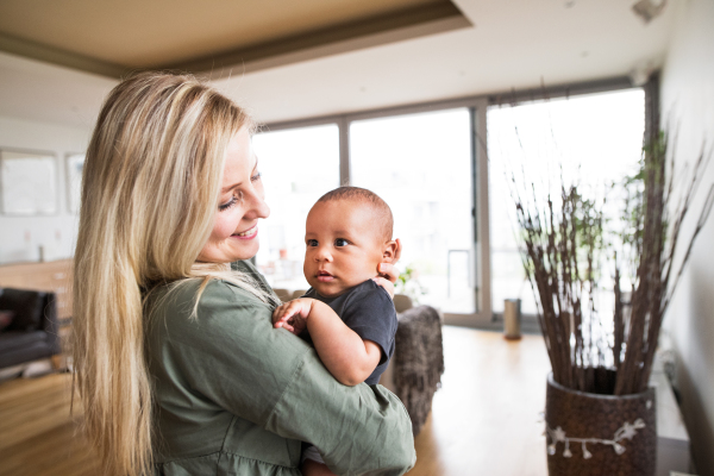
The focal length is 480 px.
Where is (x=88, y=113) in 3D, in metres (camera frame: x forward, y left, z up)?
(6.45, 3.59, 1.66)

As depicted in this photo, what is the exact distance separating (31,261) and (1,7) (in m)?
4.00

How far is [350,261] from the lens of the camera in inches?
40.1

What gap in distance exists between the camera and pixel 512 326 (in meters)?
5.46

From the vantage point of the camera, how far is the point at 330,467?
77 cm

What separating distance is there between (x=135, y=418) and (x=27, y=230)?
7.28 metres

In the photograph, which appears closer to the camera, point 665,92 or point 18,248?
point 665,92

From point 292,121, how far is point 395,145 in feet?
5.74

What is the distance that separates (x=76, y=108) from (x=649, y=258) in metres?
6.53

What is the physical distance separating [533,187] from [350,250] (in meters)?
1.13

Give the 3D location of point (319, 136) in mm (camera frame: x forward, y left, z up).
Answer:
(7121, 554, 1504)

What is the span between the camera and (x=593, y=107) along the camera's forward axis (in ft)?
17.6

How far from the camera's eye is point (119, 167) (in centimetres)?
75

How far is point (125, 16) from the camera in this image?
4.10 meters

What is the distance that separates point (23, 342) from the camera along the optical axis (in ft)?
14.1

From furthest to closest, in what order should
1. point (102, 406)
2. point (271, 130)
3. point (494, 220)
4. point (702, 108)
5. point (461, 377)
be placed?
point (271, 130) → point (494, 220) → point (461, 377) → point (702, 108) → point (102, 406)

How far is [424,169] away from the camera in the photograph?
20.9 ft

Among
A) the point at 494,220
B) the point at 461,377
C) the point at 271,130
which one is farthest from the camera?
the point at 271,130

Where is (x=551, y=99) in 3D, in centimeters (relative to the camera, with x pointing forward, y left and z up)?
(545, -220, 157)

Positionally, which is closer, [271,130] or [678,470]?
[678,470]

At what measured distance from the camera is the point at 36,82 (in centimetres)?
493

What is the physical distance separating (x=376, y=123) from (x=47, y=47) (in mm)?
3839

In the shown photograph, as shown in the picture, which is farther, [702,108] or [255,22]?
[255,22]
